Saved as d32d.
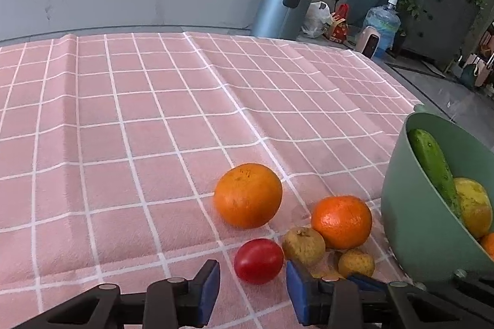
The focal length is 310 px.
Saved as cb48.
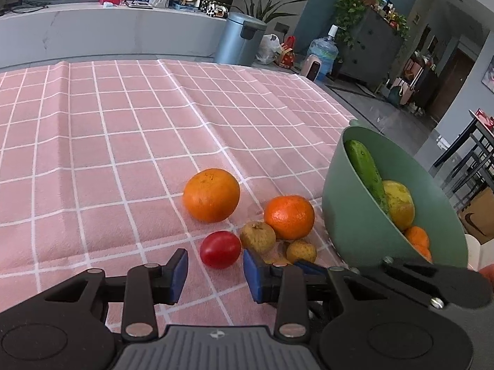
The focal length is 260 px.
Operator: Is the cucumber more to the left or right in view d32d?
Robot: Right.
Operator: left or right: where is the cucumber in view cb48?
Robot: Right.
